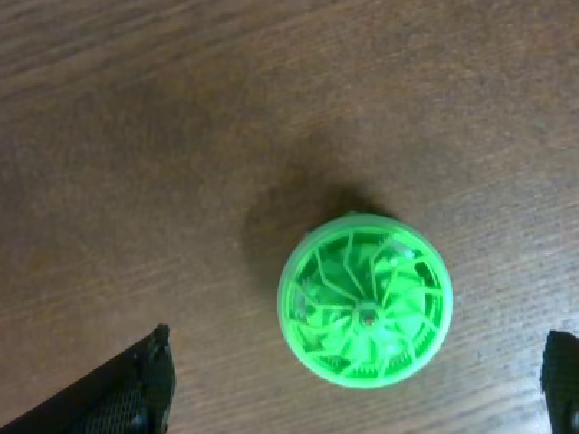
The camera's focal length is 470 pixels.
Quick check: the green round latticed toy @ x=365, y=298 wider than 0.04 m?
(A) No (B) Yes
Answer:
(B)
